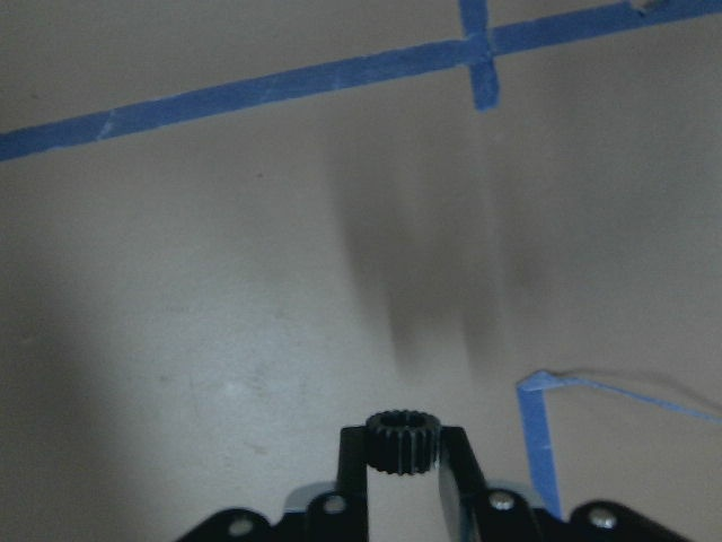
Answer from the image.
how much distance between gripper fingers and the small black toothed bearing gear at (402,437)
~16 mm
